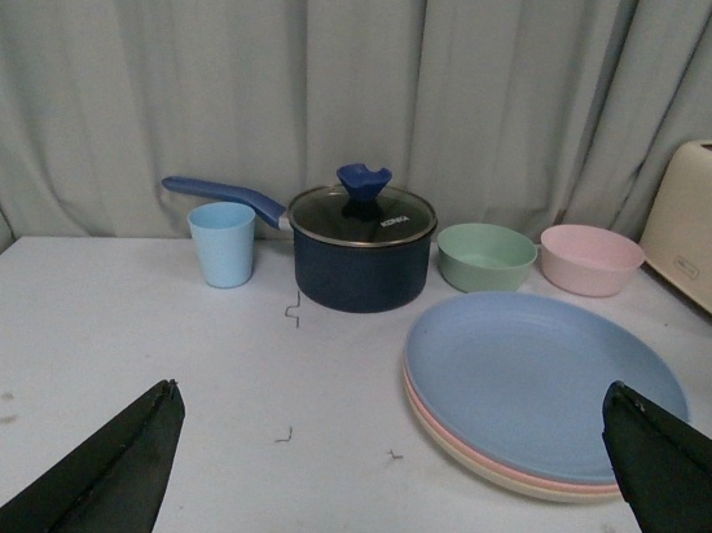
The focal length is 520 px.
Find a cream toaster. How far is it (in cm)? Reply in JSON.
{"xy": [695, 236], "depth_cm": 58.7}
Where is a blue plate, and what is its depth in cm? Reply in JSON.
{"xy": [514, 369], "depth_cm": 47.9}
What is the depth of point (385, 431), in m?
0.423
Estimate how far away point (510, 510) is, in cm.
36.3
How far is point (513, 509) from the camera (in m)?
0.364
